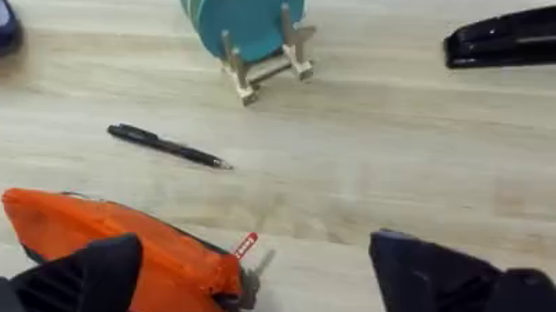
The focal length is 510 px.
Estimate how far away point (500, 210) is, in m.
0.47
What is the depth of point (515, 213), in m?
0.47
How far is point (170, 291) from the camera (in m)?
0.41
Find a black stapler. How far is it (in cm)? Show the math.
Location: (549, 29)
Edge pixels: (547, 7), (550, 64)
Size in pixels = sqrt((550 - 547)**2 + (64 - 7)**2) = 57 px
Actual size ~ 5.9 cm
Distance = focal length * actual size / size in pixels = 510 * 5.9 / 57 = 52.8 cm
